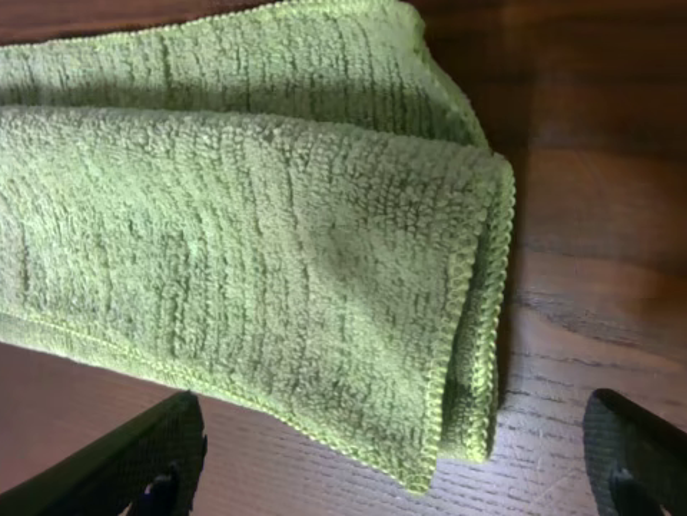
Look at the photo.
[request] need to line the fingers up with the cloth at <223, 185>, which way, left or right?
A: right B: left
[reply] B
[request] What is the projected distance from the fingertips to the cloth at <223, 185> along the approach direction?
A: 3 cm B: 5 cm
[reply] B
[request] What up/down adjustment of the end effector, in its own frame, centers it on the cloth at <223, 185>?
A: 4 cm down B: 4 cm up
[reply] B
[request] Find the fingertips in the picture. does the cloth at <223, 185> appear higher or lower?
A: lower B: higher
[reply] B
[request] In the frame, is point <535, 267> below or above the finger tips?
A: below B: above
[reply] B
